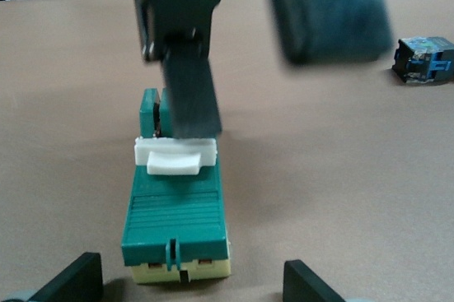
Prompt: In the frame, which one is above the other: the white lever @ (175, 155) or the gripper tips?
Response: The white lever @ (175, 155).

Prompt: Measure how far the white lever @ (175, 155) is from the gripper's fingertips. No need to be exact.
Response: Roughly 6 cm.

